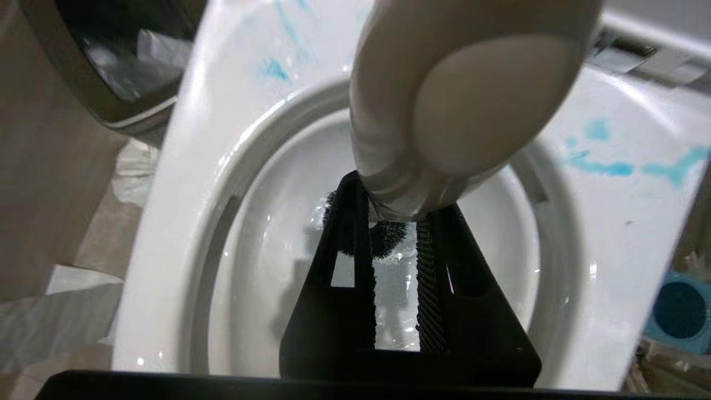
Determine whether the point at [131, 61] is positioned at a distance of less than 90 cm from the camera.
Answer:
yes
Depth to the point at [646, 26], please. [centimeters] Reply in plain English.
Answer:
About 22.7 cm from the camera.
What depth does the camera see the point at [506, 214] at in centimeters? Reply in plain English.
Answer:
Approximately 34.5 cm.
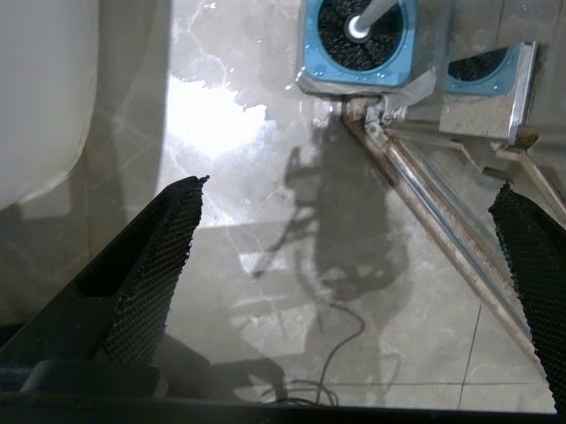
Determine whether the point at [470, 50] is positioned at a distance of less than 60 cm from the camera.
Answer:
yes
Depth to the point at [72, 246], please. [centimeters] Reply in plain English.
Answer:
About 55.5 cm from the camera.
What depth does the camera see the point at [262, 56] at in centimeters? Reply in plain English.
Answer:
Approximately 50.2 cm.
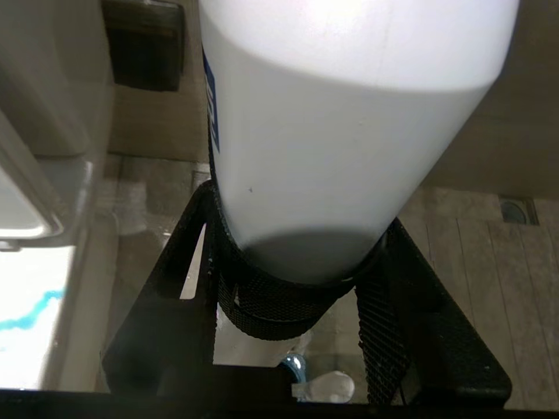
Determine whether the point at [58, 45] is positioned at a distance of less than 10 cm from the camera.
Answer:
no
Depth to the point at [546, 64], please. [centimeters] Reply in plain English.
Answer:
About 58.2 cm from the camera.
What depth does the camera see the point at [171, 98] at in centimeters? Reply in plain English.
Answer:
Approximately 64.7 cm.
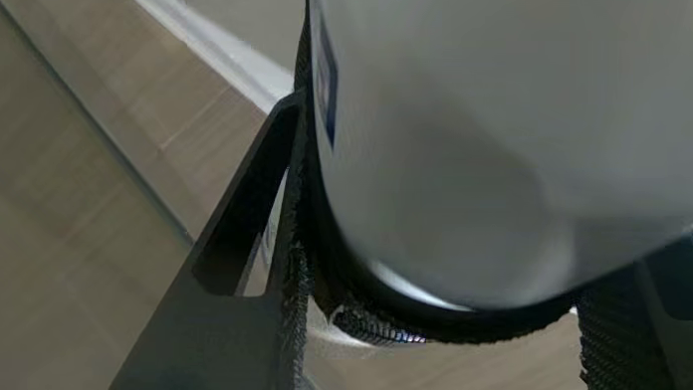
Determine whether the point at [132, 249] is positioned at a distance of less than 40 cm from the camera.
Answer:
no
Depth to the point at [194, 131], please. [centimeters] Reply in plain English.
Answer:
About 67.2 cm from the camera.
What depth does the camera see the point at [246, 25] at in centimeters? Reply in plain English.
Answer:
Approximately 26.8 cm.
